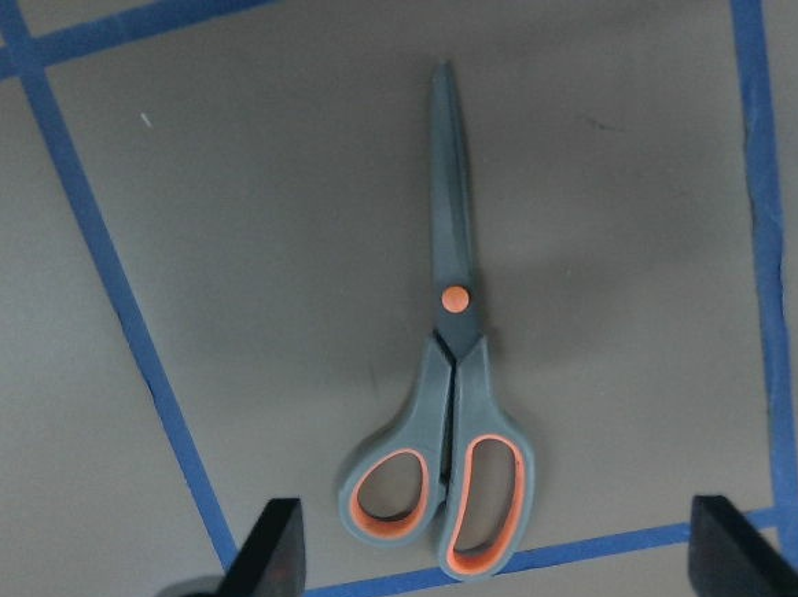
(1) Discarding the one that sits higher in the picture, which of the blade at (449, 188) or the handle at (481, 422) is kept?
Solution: the handle
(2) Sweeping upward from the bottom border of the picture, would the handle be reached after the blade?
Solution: no
